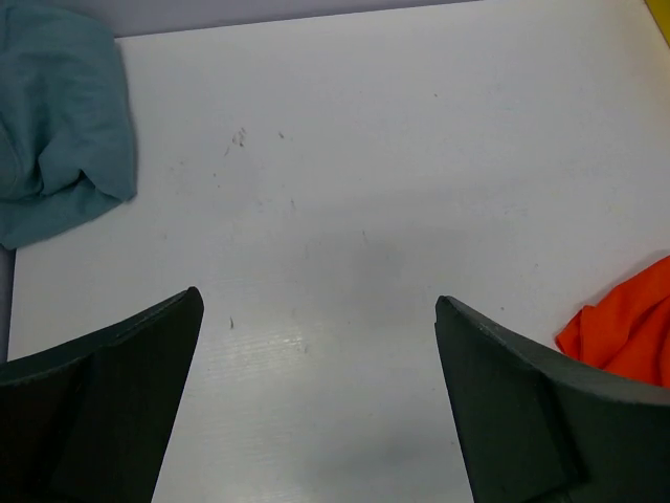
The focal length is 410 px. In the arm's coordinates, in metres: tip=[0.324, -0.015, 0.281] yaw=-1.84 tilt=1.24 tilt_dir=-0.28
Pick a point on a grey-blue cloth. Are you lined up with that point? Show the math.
Grey-blue cloth: at (66, 130)
Spot straight below the gripper: (322, 368)
Offset right in the picture ≈ -0.287 m
Offset up in the picture ≈ 0.243 m
Picture right, in the arm's axes = (cos(yaw), sin(yaw)) = (cos(-1.84), sin(-1.84)) = (-0.266, -0.964)
Picture up, in the arm's axes = (-sin(yaw), cos(yaw)) = (0.964, -0.266)
Move = offset right * picture right + offset up * picture up = -0.287 * (-0.266, -0.964) + 0.243 * (0.964, -0.266) = (0.311, 0.212) m
New position = tip + move = (0.324, -0.015) + (0.311, 0.212) = (0.635, 0.197) m
Distance to move = sqrt(0.311^2 + 0.212^2) = 0.376 m
Lined up (within 0.02 m)? 0.376 >= 0.02, so no
